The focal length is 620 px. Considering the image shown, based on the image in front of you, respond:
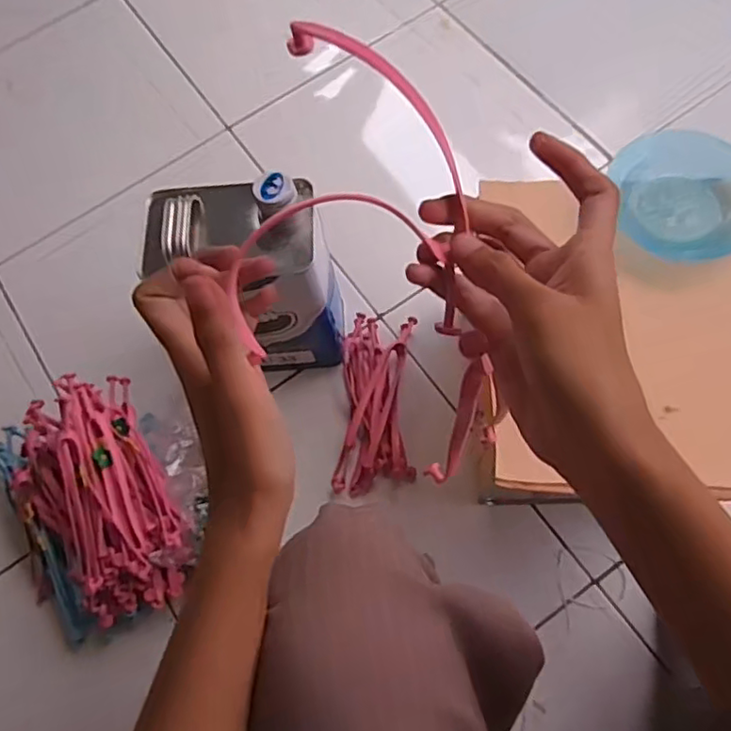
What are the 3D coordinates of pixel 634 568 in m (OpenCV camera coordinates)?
(0.117, 0.089, 0.268)

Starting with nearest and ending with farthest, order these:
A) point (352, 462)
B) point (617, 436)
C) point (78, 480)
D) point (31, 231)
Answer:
point (617, 436), point (78, 480), point (352, 462), point (31, 231)

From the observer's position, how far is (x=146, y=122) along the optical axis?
0.934 metres

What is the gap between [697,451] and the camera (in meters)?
0.463

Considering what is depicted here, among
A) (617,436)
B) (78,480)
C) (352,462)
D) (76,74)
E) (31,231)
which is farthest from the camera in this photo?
(76,74)

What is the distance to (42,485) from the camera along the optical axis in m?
0.634

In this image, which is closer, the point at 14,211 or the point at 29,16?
the point at 14,211

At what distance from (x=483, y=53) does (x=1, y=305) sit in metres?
0.782

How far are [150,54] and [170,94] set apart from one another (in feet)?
0.291

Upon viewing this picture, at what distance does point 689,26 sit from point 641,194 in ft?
2.326

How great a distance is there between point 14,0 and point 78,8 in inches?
4.85

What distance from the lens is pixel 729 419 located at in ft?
1.497

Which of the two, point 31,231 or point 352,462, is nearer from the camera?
point 352,462

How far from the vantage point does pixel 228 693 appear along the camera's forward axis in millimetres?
273

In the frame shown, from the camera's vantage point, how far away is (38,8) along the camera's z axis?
3.401ft

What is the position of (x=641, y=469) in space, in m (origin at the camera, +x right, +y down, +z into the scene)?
(0.104, 0.039, 0.232)

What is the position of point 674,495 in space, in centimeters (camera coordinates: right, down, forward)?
(11.8, 5.0, 23.4)

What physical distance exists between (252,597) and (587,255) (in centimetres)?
20.7

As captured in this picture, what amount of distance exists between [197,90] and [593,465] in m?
0.923

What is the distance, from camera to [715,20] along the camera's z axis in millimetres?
993

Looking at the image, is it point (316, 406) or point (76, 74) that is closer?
point (316, 406)

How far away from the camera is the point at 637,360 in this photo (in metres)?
0.481

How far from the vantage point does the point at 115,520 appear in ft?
1.996
